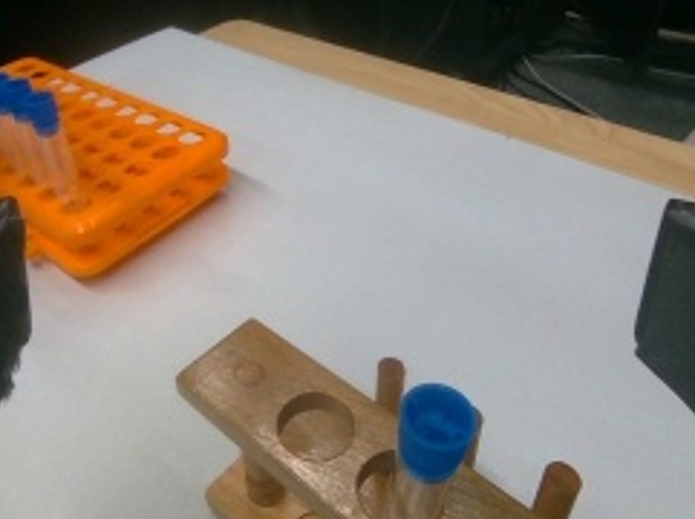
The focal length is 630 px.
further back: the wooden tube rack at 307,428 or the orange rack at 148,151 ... orange rack
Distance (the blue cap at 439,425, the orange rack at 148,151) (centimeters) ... 28
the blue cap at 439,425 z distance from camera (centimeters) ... 14
